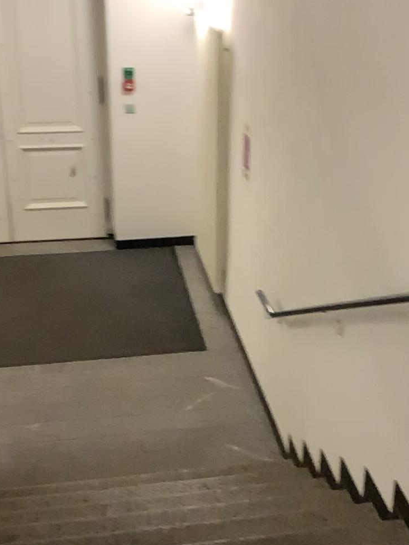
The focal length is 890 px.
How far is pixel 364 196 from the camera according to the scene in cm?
340

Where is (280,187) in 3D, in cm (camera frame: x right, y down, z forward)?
(37, -40, 424)

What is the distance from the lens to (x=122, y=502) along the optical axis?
3.87m

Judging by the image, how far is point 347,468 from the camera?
374cm

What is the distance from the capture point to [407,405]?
123 inches

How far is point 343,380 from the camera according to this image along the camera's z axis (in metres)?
3.81

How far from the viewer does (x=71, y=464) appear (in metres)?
4.74

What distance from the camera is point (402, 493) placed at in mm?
3193

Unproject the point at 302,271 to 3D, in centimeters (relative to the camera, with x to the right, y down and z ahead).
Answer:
(47, 0, 427)

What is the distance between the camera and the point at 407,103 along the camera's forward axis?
9.69 feet

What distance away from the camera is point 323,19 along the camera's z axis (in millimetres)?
3877
